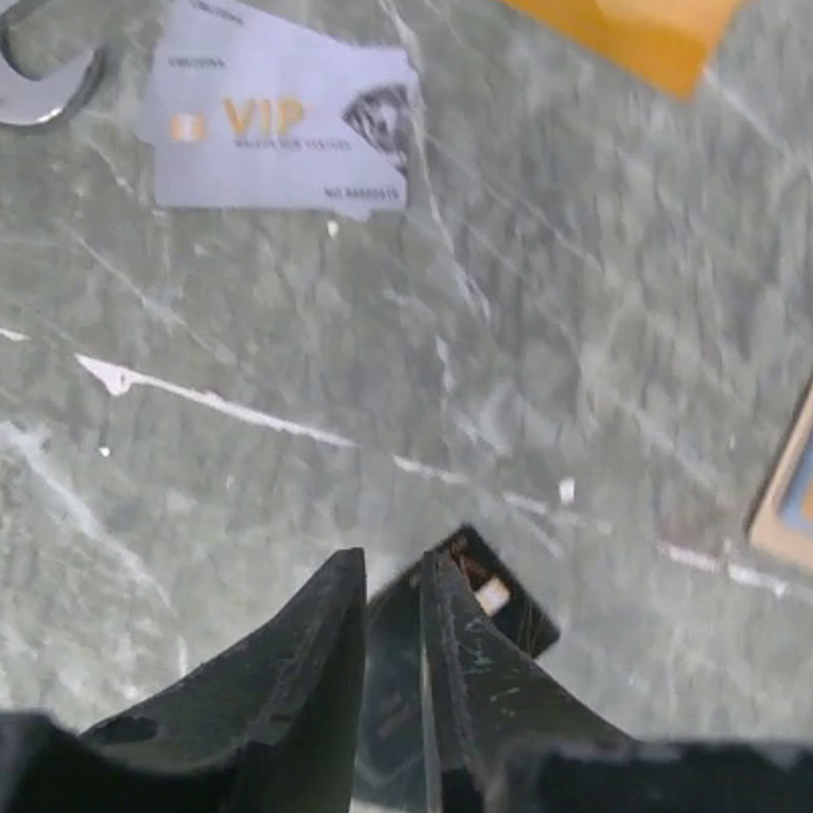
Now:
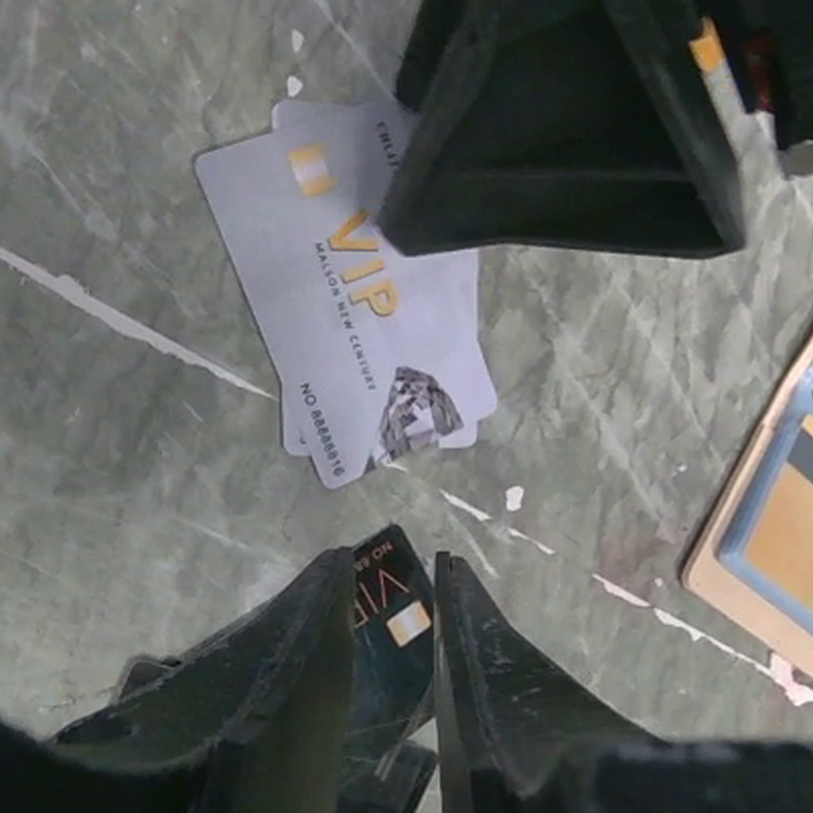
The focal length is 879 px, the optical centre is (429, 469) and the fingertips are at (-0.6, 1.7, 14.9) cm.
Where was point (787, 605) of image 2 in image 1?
out of view
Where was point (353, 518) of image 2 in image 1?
[433, 523]
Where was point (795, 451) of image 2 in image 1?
out of view
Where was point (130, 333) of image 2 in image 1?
[255, 421]
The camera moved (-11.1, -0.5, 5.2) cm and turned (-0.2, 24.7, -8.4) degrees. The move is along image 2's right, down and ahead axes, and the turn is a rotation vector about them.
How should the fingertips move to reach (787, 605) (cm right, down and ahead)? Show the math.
In image 1: out of view, so can't triangulate
Depth ≈ 28.3 cm
Right of the camera = (x − centre x) × depth ÷ focal length = (787 − 429) × 28.3 ÷ 879 = 11.5 cm
Down from the camera = (y − centre y) × depth ÷ focal length = (605 − 469) × 28.3 ÷ 879 = 4.4 cm
Offset = (right, down, depth) − fingertips = (11.5, 4.4, 28.3) − (-0.6, 1.7, 14.9) = (12.1, 2.7, 13.4) cm
Between the fingers? no
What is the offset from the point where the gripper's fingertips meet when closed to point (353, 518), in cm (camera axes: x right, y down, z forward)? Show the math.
In image 1: (433, 523)
Lens distortion: small
Corrected for the turn = (433, 523) rotated by (0.2, -24.7, 8.4) degrees = (22, 495)
Shift in x = 22 − 353 = -331 px
Pixels from centre = 22 − 429 = -407 px
Depth = (focal length × move right − pixels from centre × move ahead) ÷ shift = (879 × (-11.1) − (-407) × 5.2) ÷ (-331) = (-9756.9 − (-2116.4)) ÷ (-331) = -7640.5 ÷ (-331) = 23.1 cm
Right of the camera = (x − centre x) × depth ÷ focal length = (353 − 429) × 23.1 ÷ 879 = -2.0 cm
Down from the camera = (y − centre y) × depth ÷ focal length = (518 − 469) × 23.1 ÷ 879 = 1.3 cm
Offset = (right, down, depth) − fingertips = (-2.0, 1.3, 23.1) − (-0.6, 1.7, 14.9) = (-1.4, -0.4, 8.2) cm
Between the fingers? no
